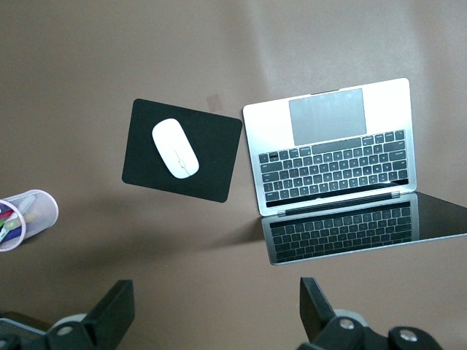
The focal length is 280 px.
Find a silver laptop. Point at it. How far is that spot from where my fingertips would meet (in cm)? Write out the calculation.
Where the fingertips would meet: at (218, 284), depth: about 16.4 cm
Silver laptop: at (331, 149), depth: about 52.0 cm
Ahead = object depth - fingertip depth = 52.0 - 16.4 = 35.6 cm
Right of the fingertips: about 18.7 cm
Down from the fingertips: about -11.4 cm
Straight-line distance = sqrt(ahead^2 + right^2 + down^2) = sqrt(35.6^2 + 18.7^2 + (-11.4)^2) = 41.8 cm
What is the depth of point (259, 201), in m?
0.538
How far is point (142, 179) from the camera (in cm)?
54.1
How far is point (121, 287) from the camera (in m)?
0.138
